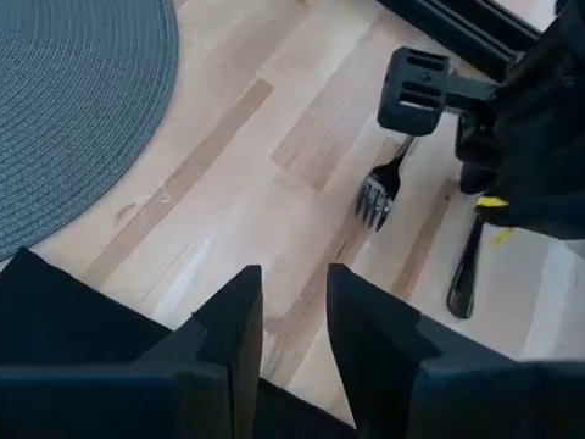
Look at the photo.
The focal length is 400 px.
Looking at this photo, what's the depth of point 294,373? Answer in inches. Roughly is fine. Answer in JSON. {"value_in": 9}
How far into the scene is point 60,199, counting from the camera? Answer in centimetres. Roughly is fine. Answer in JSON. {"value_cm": 22}
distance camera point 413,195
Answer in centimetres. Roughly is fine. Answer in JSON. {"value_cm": 31}
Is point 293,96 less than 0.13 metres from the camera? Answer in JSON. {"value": false}
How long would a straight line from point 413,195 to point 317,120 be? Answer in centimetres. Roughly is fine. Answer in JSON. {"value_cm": 9}
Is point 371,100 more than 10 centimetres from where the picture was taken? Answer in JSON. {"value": true}
